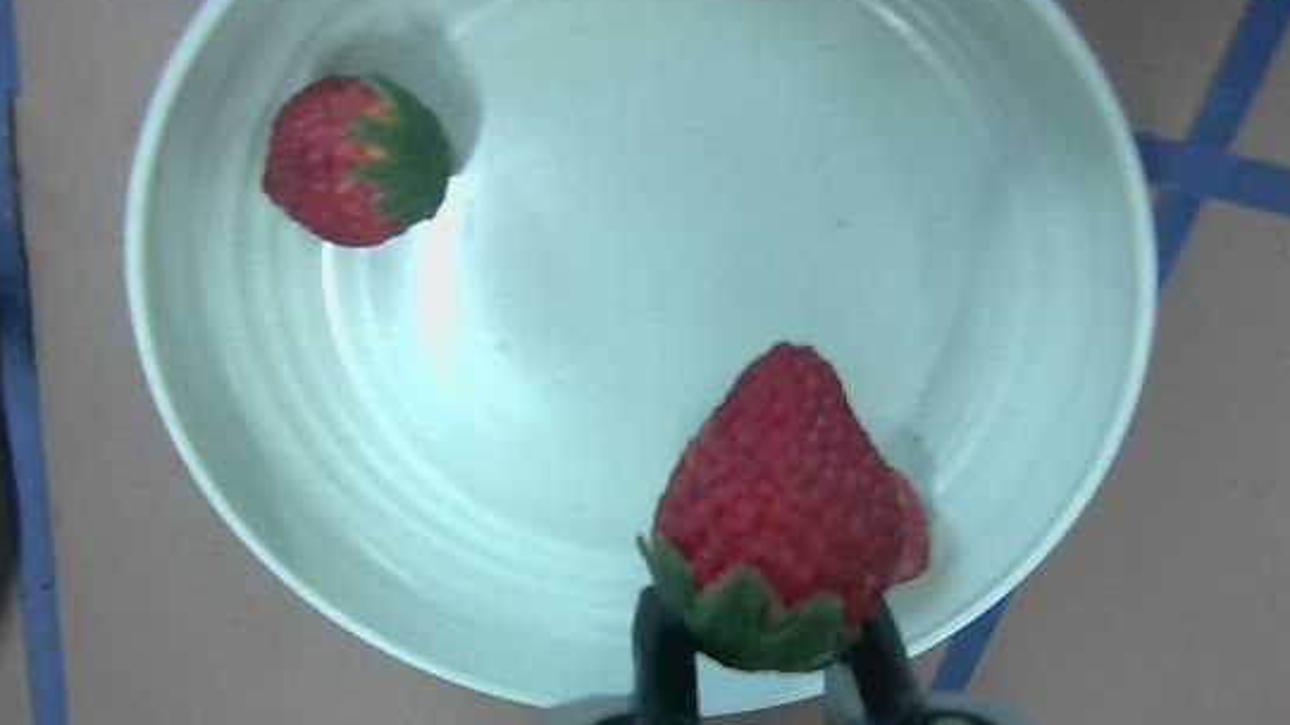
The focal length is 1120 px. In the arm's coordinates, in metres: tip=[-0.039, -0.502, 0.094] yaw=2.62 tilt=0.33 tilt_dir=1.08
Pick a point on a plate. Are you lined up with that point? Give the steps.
Plate: at (757, 103)
Spot straight below the gripper: (740, 334)
Gap right in the picture ~ 0.002 m
Gap up in the picture ~ 0.051 m
Picture right, in the arm's axes = (cos(yaw), sin(yaw)) = (cos(2.62), sin(2.62)) = (-0.867, 0.498)
Picture up, in the arm's axes = (-sin(yaw), cos(yaw)) = (-0.498, -0.867)
Move = gap right * picture right + gap up * picture up = 0.002 * (-0.867, 0.498) + 0.051 * (-0.498, -0.867) = (-0.027, -0.043) m
Target = tip + move = (-0.039, -0.502) + (-0.027, -0.043) = (-0.066, -0.545) m
Length of the move = sqrt((-0.027)**2 + (-0.043)**2) = 0.051 m
Lined up (within 0.02 m)? 0.051 >= 0.02, so no
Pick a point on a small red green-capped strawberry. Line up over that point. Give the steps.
Small red green-capped strawberry: at (361, 158)
Spot straight below the gripper: (740, 334)
Gap right in the picture ~ -0.068 m
Gap up in the picture ~ 0.050 m
Picture right, in the arm's axes = (cos(yaw), sin(yaw)) = (cos(2.62), sin(2.62)) = (-0.867, 0.498)
Picture up, in the arm's axes = (-sin(yaw), cos(yaw)) = (-0.498, -0.867)
Move = gap right * picture right + gap up * picture up = -0.068 * (-0.867, 0.498) + 0.050 * (-0.498, -0.867) = (0.034, -0.077) m
Target = tip + move = (-0.039, -0.502) + (0.034, -0.077) = (-0.005, -0.579) m
Length of the move = sqrt(0.034**2 + (-0.077)**2) = 0.084 m
Lined up before the move (within 0.02 m)? 0.084 >= 0.02, so no
